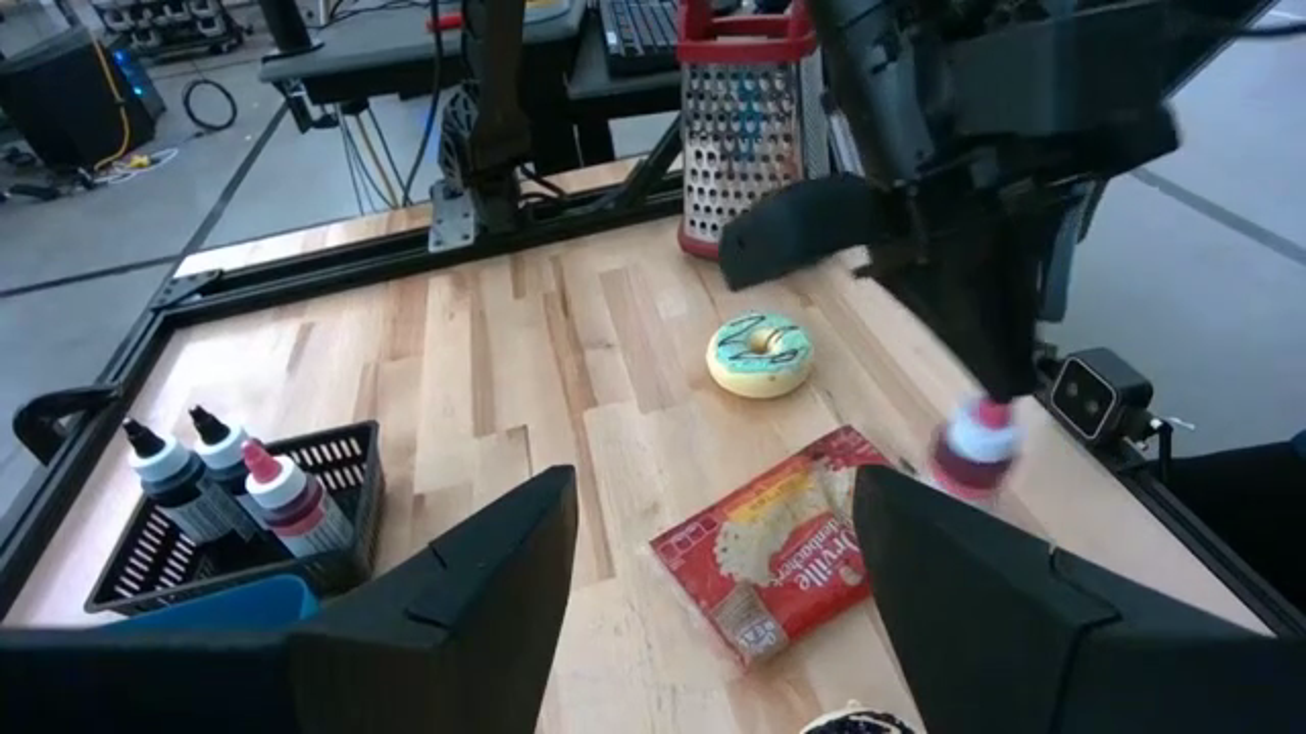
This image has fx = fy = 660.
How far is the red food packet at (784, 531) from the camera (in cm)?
41.2
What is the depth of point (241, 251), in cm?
80.9
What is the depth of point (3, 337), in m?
2.525
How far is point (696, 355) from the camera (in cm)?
55.7
